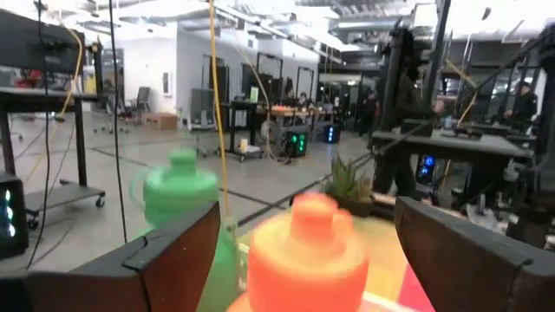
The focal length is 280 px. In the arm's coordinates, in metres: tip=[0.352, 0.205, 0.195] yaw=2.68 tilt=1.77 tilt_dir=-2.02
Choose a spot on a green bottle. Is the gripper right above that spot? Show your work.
Green bottle: pixel (179, 189)
Going straight down, the gripper lands at: (303, 229)
Error right in the picture ≈ -0.066 m
Error up in the picture ≈ 0.048 m
Picture right, in the arm's axes = (cos(yaw), sin(yaw)) = (cos(2.68), sin(2.68)) = (-0.895, 0.445)
Picture up, in the arm's axes = (-sin(yaw), cos(yaw)) = (-0.445, -0.895)
Move = error right · picture right + error up · picture up = -0.066 · (-0.895, 0.445) + 0.048 · (-0.445, -0.895) = (0.038, -0.072) m
Target = tip + move = (0.352, 0.205) + (0.038, -0.072) = (0.390, 0.133) m
Length of the move = √(0.038² + (-0.072)²) = 0.081 m
Lined up (within 0.02 m)? 0.081 ≥ 0.02, so no
